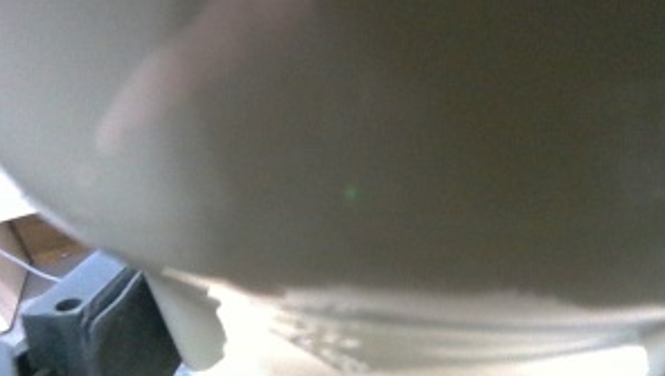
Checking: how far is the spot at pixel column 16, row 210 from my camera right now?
1.3 meters
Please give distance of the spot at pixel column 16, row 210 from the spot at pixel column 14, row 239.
0.3 meters
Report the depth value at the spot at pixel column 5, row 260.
1.5 meters
